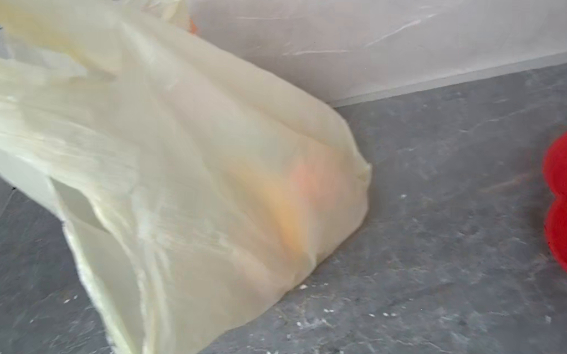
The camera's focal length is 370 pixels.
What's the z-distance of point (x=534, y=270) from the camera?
335 mm.
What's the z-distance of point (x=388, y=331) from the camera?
347 mm.
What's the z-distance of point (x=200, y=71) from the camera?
272 mm.
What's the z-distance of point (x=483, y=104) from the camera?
465 mm.
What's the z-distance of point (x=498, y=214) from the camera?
377 mm.
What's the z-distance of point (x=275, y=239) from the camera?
335 mm.
